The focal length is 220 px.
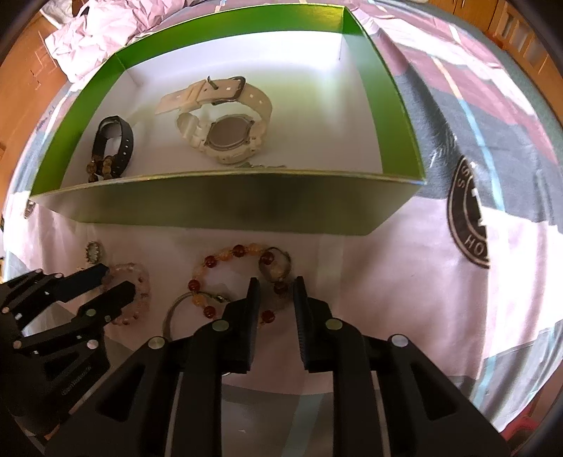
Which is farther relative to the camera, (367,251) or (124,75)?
(124,75)

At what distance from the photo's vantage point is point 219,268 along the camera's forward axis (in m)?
0.13

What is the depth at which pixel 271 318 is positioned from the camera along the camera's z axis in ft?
0.39

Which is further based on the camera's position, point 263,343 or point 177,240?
point 177,240

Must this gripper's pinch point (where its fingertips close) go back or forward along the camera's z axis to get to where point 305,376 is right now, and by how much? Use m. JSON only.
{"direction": "back", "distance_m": 0.020}

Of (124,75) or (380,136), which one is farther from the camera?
(124,75)

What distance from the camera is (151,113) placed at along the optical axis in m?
0.18

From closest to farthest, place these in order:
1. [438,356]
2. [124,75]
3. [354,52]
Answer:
[438,356] → [354,52] → [124,75]

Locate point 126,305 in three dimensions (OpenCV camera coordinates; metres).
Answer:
(-0.117, 0.059, 0.130)

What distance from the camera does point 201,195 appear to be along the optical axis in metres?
0.09

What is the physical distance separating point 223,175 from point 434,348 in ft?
0.54

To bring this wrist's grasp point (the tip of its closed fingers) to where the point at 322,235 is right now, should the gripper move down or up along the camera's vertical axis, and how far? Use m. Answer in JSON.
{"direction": "up", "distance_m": 0.033}

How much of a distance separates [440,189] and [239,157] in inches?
6.06

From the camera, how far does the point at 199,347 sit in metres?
0.06

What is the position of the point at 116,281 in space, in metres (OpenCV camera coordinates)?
(-0.130, 0.042, 0.136)

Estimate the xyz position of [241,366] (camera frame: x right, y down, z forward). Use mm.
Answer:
(-12, 47, 63)

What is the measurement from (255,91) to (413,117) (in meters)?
0.15

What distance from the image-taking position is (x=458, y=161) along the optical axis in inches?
4.45

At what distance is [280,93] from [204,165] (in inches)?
3.79

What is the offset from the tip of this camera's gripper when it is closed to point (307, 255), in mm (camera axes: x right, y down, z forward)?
(17, -21, 1)

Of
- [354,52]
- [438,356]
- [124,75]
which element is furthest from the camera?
[124,75]

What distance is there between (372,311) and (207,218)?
11.2cm

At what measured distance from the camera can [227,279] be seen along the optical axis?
0.13 meters

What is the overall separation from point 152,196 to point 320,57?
223 millimetres

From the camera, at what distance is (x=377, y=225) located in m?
0.11

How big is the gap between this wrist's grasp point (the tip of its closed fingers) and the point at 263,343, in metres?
0.04

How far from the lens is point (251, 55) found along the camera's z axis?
7.17 inches
